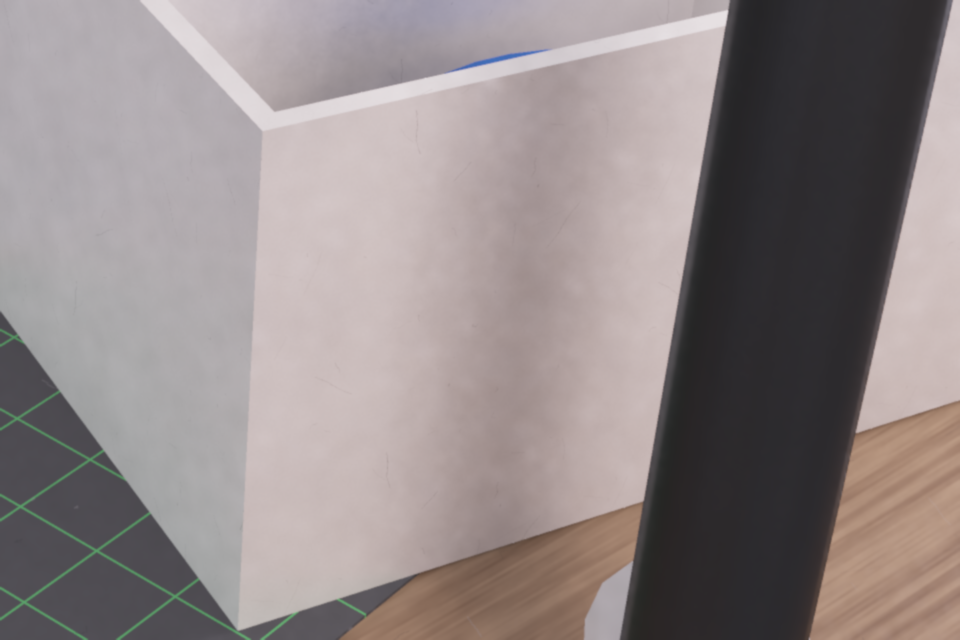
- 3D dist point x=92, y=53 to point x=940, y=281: 14 inches
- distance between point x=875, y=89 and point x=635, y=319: 15 inches
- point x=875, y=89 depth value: 27 inches
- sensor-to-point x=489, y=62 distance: 50 inches
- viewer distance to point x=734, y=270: 28 inches
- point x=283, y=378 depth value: 39 inches
